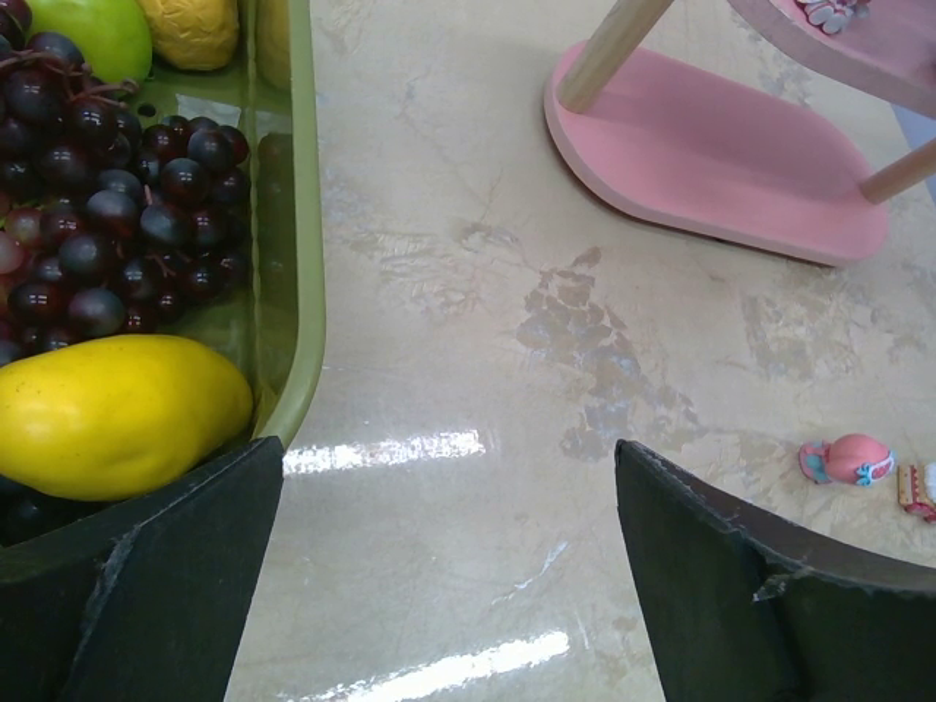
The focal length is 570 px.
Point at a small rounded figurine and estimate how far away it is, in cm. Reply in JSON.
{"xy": [856, 459], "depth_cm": 42.4}
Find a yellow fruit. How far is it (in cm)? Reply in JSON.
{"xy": [106, 417], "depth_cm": 19.5}
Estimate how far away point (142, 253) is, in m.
0.26
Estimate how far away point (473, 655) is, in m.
0.32
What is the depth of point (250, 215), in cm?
30.2
